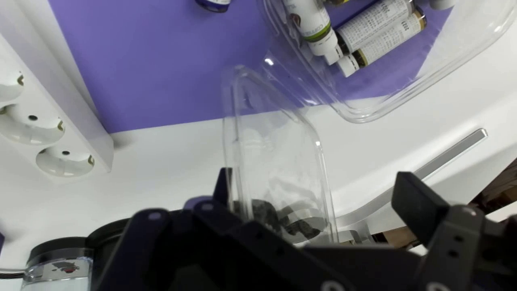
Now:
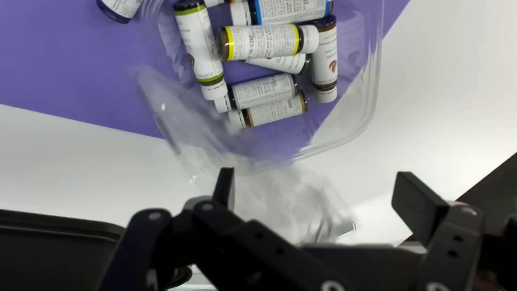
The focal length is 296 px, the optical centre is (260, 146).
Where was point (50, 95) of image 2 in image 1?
[173, 106]
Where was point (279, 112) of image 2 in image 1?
[395, 40]
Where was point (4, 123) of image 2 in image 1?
[145, 143]
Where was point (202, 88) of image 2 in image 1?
[312, 44]
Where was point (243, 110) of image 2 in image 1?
[354, 53]
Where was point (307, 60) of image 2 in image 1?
out of view
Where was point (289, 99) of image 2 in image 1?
[403, 20]
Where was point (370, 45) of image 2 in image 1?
out of view
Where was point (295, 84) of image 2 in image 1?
[410, 0]
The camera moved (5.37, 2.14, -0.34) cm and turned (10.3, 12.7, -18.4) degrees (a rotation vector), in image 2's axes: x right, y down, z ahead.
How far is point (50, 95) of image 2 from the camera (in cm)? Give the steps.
Match in image 1: (173, 106)
Lens distortion: small
Without the rotation = (173, 106) rotated by (-10.3, -12.7, 18.4) degrees = (109, 119)
Shift in x = 109 - 50 = 59 px
Pixels from centre = 109 - 260 = -151 px
Depth = (focal length × move right - pixels from centre × move ahead) / shift = (296 × 5.37 - (-151) × (-0.34)) / 59 = (1589.52 - 51.34) / 59 = 1538.18 / 59 = 26.1 cm
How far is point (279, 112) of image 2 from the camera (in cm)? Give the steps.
Match in image 1: (395, 40)
Lens distortion: small
Without the rotation = (395, 40) rotated by (-10.3, -12.7, 18.4) degrees = (335, 134)
Shift in x = 335 - 279 = 56 px
Pixels from centre = 335 - 260 = 75 px
Depth = (focal length × move right - pixels from centre × move ahead) / shift = (296 × 5.37 - 75 × (-0.34)) / 56 = (1589.52 - (-25.5)) / 56 = 1615.02 / 56 = 28.8 cm
